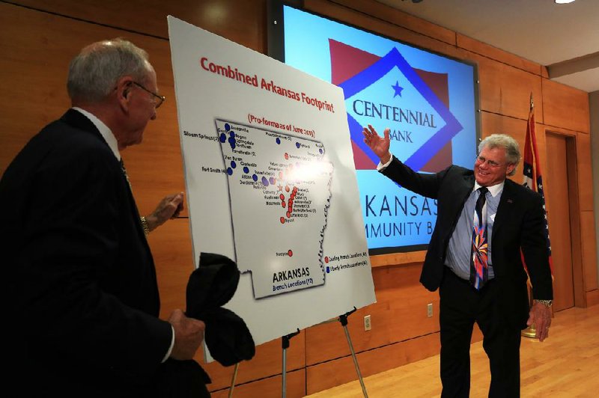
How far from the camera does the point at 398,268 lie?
361cm

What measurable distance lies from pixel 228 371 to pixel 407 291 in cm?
171

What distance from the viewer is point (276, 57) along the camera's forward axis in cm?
291

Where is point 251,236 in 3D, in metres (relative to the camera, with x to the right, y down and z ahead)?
(-0.17, 0.13, 1.58)

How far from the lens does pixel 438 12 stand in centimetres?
382

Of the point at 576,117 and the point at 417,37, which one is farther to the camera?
the point at 576,117

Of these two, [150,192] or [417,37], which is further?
[417,37]

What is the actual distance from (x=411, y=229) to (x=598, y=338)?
235 cm

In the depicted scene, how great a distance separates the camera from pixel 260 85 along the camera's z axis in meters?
1.75

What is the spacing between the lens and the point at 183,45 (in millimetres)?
1494

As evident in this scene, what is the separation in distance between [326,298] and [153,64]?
5.27 feet

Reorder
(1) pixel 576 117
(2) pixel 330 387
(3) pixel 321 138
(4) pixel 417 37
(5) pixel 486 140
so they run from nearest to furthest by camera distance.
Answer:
(3) pixel 321 138 → (5) pixel 486 140 → (2) pixel 330 387 → (4) pixel 417 37 → (1) pixel 576 117

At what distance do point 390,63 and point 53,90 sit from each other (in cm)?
247

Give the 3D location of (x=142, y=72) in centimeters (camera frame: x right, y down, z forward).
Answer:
(-40, -32, 115)

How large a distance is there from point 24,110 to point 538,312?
2704 mm

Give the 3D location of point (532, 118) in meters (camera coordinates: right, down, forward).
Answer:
(2.40, -0.83, 4.57)

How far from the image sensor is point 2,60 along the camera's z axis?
6.73 ft

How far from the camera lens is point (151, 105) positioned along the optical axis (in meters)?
1.19

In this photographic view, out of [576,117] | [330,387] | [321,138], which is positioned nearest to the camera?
[321,138]

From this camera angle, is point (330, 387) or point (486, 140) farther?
point (330, 387)

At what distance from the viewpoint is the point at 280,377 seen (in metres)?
2.83

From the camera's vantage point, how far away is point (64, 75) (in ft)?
7.24

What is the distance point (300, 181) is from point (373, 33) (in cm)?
214
